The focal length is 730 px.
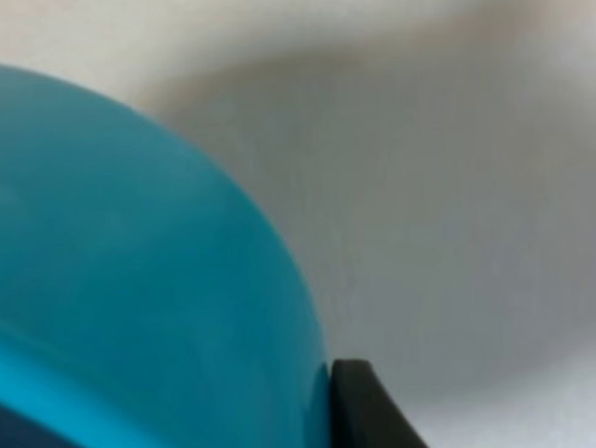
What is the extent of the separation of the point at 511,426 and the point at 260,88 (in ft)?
0.397

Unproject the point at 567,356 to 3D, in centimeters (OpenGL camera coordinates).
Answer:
(7.5, -3.7, -20.8)

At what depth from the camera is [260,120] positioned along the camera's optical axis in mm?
185

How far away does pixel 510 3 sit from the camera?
17.7 cm

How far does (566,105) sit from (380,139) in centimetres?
4.6

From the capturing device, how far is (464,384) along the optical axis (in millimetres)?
211

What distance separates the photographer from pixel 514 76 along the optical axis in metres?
0.183

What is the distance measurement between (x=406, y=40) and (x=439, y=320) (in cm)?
7.6

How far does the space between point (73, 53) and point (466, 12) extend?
95 millimetres

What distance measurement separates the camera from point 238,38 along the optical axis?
0.586 ft

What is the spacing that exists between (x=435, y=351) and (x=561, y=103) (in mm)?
74

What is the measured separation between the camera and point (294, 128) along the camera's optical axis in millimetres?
186

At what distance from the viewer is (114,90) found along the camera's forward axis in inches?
7.19

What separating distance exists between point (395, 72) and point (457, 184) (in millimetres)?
34

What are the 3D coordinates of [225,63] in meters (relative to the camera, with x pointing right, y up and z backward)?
(-0.018, 0.039, -0.181)

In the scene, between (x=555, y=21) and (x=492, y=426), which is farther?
(x=492, y=426)

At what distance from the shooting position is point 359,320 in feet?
0.669

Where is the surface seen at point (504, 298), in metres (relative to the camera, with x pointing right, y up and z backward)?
(0.056, -0.020, -0.202)

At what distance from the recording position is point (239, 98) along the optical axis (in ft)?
0.602
